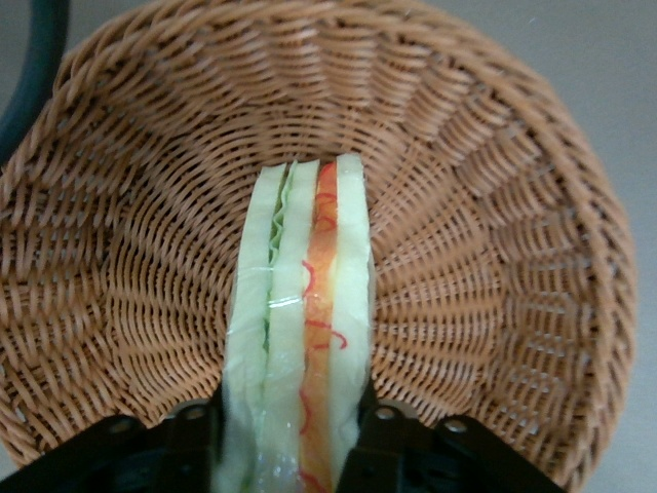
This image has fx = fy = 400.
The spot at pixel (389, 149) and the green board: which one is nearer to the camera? I can't tell, because I don't see any green board.
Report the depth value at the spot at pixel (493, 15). 0.195 m
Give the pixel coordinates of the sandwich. (299, 318)
